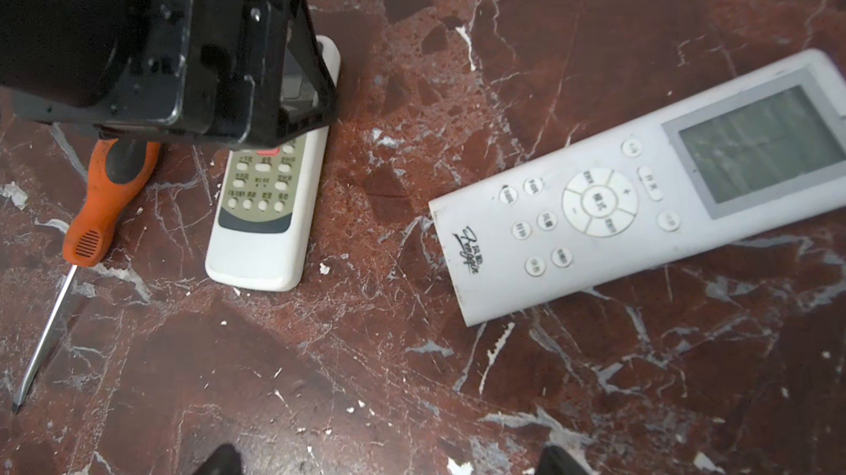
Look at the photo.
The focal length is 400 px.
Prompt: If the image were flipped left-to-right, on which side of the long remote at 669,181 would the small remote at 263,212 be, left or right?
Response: right

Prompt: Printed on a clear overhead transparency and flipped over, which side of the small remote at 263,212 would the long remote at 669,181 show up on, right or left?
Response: left

